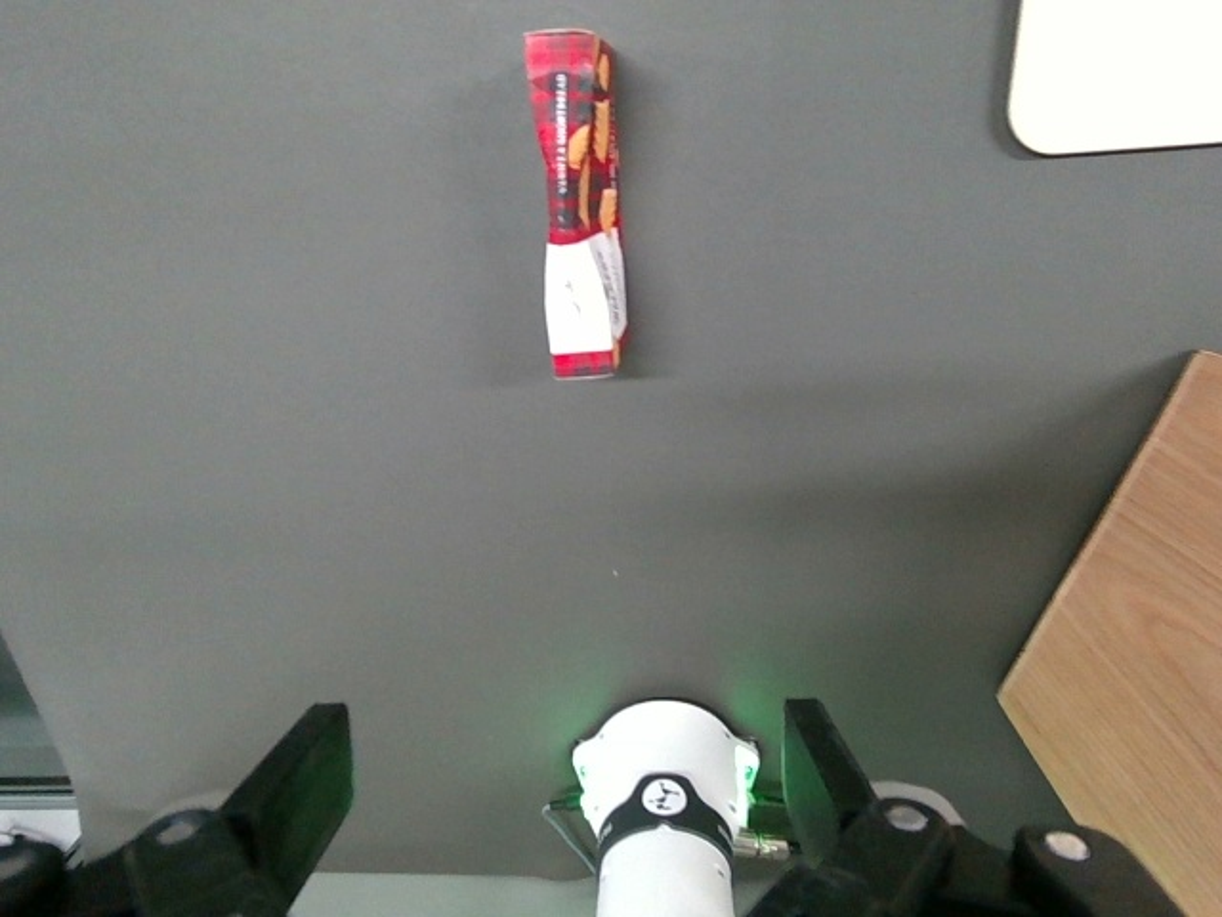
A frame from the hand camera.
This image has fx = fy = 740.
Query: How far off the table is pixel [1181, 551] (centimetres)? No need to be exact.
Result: 11 centimeters.
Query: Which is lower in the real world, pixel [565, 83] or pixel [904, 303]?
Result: Pixel [904, 303].
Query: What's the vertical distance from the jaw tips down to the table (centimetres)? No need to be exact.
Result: 46 centimeters.
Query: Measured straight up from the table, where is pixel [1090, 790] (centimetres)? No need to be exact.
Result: 17 centimeters.
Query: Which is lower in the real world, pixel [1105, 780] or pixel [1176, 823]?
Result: Pixel [1105, 780].
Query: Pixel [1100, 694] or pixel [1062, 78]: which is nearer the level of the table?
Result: Pixel [1062, 78].
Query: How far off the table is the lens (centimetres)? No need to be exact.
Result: 59 centimeters.
